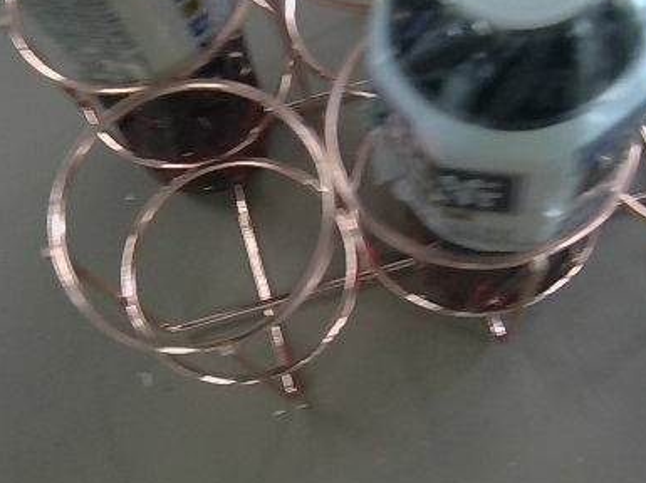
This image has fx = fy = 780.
**Of point [331, 49] and point [319, 431], which sits deeper in the scene? Return JSON.**
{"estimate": "point [331, 49]"}

**Depth of point [99, 354] from the viewer? [inches] Return JSON.**
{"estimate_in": 13.4}

**What is the distance between the camera and point [180, 250]? [inches] Return JSON.**
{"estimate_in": 13.9}

**Compute the depth of point [593, 388] in camera coordinates. [inches] Return JSON.**
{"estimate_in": 12.2}

**Please tell me the depth of point [292, 415] as seen from the camera. [inches] Return JSON.**
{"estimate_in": 12.6}

**Depth to point [227, 44], please. [inches] Return JSON.**
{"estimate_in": 10.1}

